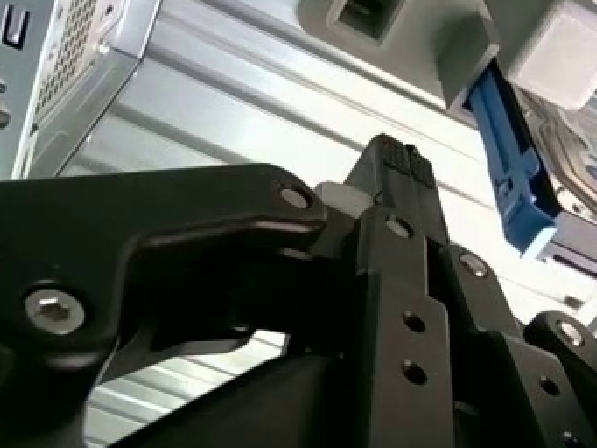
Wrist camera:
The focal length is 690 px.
(1) Depth reading at point column 407, row 228 (cm)? Format: JSON
Solution: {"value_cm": 12.5}
(2) Depth reading at point column 109, row 153 (cm)? Format: JSON
Solution: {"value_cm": 39.9}
(3) Depth reading at point column 217, row 9 (cm)? Format: JSON
Solution: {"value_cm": 34.7}
(4) Depth reading at point column 328, row 76 (cm)? Format: JSON
Solution: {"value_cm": 36.2}
(5) Depth reading at point column 384, row 37 (cm)? Format: JSON
Solution: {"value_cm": 30.1}
